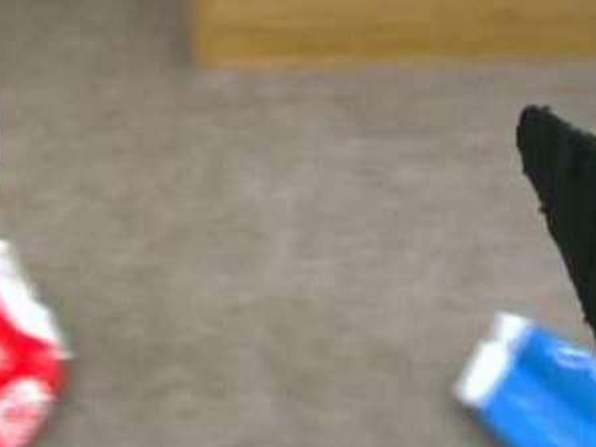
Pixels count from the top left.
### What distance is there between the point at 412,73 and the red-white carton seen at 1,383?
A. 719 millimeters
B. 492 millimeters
B.

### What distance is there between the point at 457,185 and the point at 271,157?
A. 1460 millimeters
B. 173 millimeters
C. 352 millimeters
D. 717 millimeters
B.

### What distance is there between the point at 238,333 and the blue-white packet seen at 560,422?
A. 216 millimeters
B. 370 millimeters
A.

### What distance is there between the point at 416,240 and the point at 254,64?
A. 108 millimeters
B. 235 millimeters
B.

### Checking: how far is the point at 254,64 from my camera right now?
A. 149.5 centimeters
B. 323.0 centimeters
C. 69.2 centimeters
C.

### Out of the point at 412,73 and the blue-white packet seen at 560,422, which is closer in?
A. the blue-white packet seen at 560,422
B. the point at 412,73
A.

